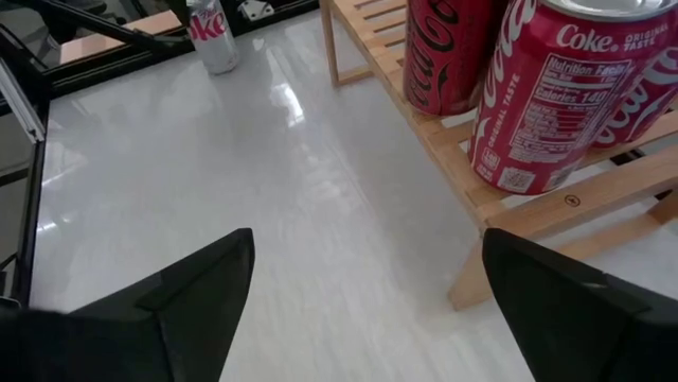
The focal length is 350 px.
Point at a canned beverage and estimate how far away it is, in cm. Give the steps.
Location: (213, 40)
Opposite edges: (192, 41), (229, 28)
Span in the image = sqrt((229 - 192)**2 + (41 - 28)**2) = 39 px
Actual span ~ 6.4 cm
Depth = focal length * actual span / span in the image = 350 * 6.4 / 39 = 57.4 cm
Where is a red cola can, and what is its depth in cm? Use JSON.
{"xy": [577, 47], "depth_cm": 13.5}
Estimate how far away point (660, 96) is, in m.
0.192
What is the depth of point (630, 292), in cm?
6.7
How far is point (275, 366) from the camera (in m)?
0.344
